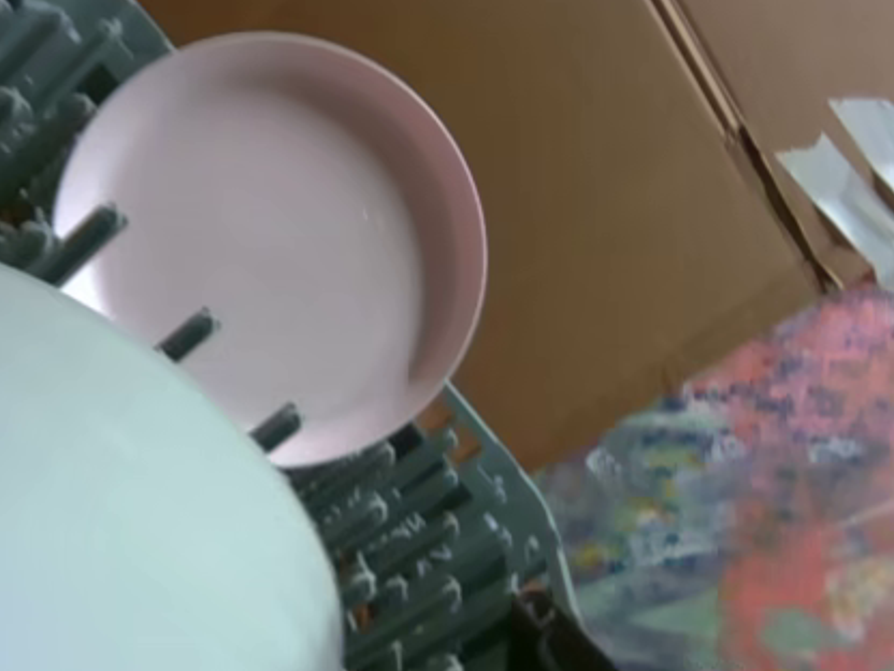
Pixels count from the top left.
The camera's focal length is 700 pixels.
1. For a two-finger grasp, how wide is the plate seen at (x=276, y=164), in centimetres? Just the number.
17.0
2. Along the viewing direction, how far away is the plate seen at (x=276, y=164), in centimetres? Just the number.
29.2
